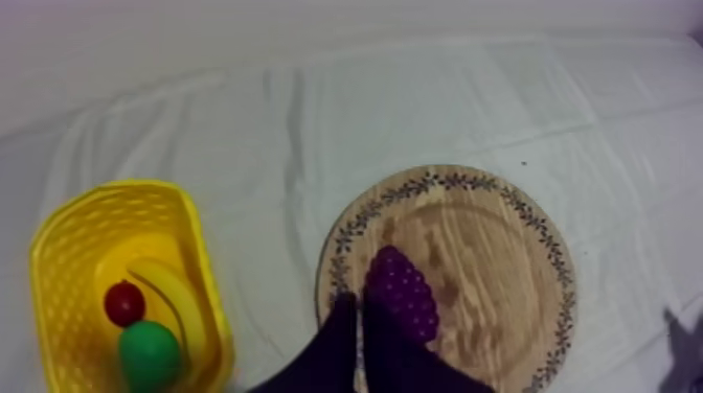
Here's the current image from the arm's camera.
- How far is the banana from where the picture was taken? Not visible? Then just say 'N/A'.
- about 41.0 cm
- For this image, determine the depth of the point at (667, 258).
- about 47.7 cm
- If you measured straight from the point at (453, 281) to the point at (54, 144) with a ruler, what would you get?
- about 61.4 cm
